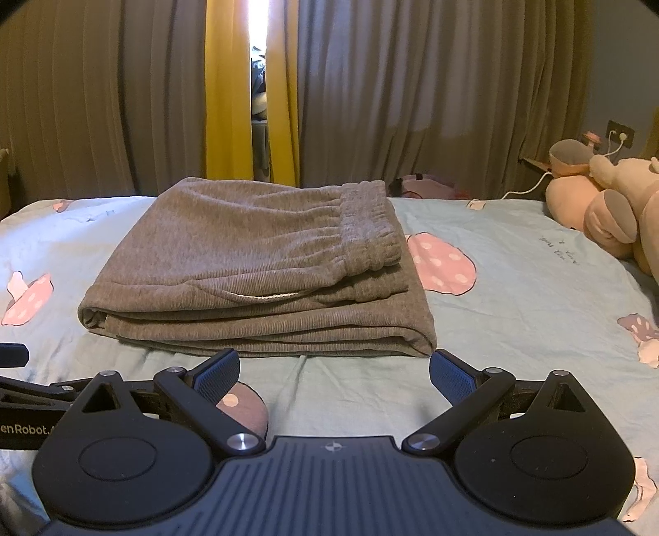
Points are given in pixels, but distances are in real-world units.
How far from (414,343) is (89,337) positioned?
1.000ft

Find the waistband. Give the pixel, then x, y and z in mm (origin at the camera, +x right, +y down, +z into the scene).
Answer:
[366, 222], at (30, -52, 280)

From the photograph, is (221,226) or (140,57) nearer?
(221,226)

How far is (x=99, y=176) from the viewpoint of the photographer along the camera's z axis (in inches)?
39.42

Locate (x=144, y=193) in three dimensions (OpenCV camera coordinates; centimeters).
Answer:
(-79.8, -36.3, 109.0)

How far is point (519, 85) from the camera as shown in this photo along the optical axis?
962 millimetres

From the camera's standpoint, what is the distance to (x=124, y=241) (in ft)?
0.892

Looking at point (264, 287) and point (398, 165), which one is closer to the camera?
point (264, 287)

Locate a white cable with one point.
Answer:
(531, 187)

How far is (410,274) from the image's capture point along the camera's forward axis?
28.3cm

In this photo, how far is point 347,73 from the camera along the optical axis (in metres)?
0.955

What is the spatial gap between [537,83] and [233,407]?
1574mm

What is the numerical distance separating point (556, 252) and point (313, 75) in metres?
1.010

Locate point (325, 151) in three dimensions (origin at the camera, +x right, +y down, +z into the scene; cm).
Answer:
(-3.0, -49.9, 113.4)

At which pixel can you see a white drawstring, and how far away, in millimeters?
(263,296), 232 millimeters

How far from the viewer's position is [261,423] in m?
0.192

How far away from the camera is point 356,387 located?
0.732 ft

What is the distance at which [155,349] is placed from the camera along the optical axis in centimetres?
24.1

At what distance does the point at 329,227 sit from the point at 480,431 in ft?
0.858

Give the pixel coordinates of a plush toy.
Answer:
(609, 206)
